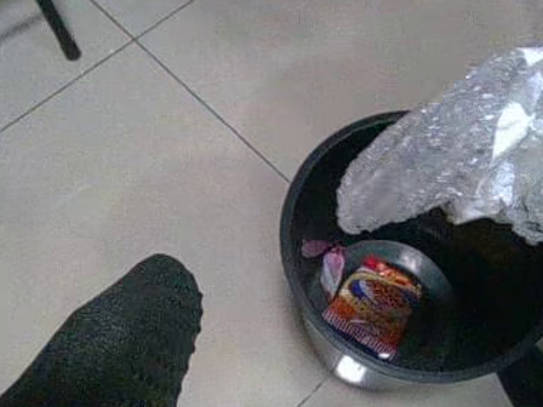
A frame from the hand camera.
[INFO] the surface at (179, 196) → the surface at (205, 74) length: 7 inches
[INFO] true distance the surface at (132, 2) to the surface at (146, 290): 35 inches
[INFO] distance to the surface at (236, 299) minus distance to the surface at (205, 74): -5 inches
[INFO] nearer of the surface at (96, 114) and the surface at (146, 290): The surface at (146, 290)
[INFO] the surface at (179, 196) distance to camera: 31 inches
